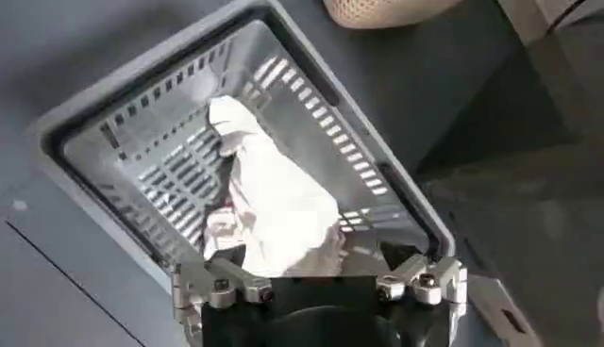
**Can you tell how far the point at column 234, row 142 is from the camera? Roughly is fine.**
16 inches

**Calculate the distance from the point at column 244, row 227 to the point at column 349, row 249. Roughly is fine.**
6 inches

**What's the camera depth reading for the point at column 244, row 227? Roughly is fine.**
15 inches

